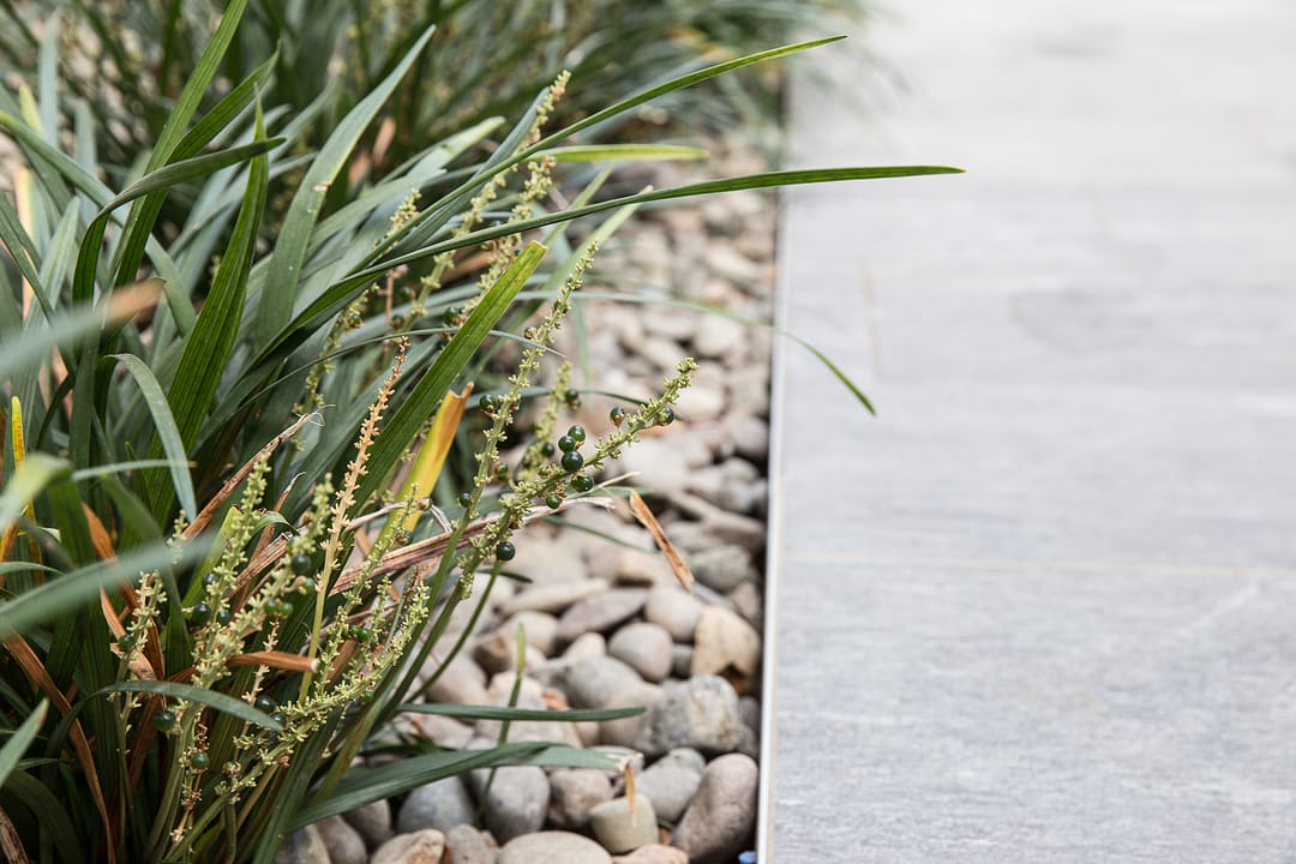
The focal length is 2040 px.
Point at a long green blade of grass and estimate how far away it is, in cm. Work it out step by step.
Position in the image: (577, 213)
Edges: (276, 342), (960, 172)
Apparent span = √((960 - 276)² + (342 - 172)²) = 705 px
Physical span ≈ 22.9 cm
Distance from the camera = focal length × physical span / apparent span = 2040 × 22.9 / 705 = 66.3 cm
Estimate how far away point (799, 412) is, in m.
1.162
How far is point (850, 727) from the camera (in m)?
0.860
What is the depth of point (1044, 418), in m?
1.152
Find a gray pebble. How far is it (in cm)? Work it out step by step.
Position in the image: (693, 718)
Edges: (635, 739), (736, 705)
Apparent span = √((736 - 635)² + (739 - 705)²) = 107 px
Physical span ≈ 4.6 cm
Distance from the camera = focal length × physical span / apparent span = 2040 × 4.6 / 107 = 87.7 cm
